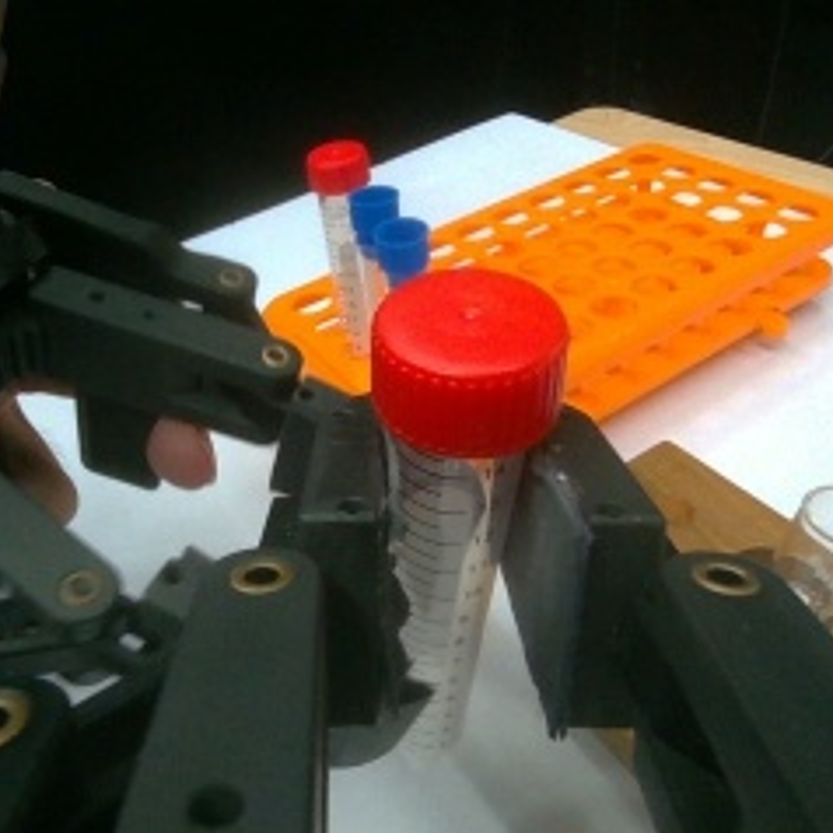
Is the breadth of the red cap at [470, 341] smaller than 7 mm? no
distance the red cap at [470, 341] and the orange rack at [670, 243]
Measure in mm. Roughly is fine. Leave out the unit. 298
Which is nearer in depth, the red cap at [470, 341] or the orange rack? red cap
